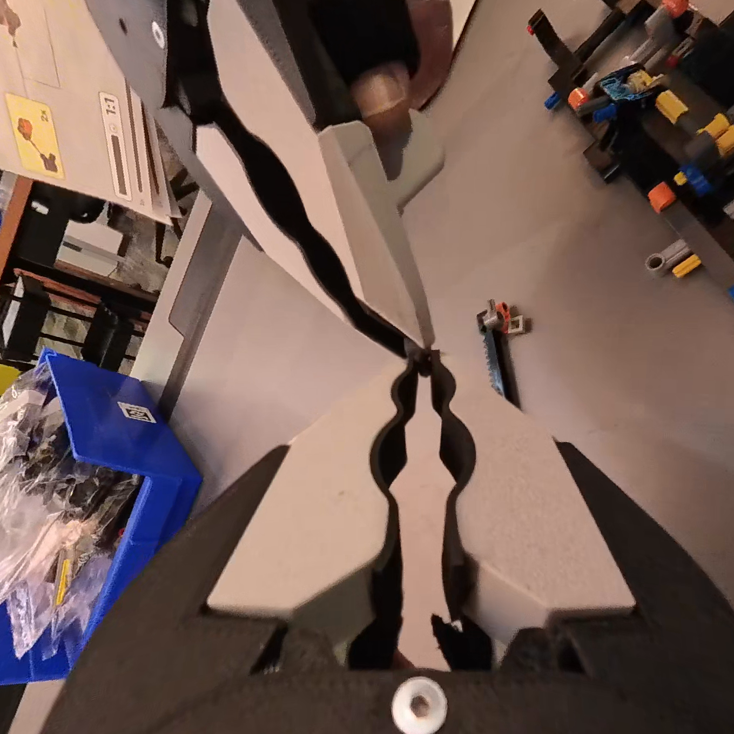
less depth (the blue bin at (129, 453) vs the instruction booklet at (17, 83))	the instruction booklet
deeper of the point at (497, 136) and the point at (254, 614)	the point at (497, 136)
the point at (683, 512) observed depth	0.145 metres
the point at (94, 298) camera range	2.023 metres
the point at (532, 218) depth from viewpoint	0.232 metres
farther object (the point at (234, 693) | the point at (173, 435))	the point at (173, 435)
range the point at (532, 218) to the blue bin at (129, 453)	0.368 metres
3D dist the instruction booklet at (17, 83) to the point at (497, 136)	0.269 metres
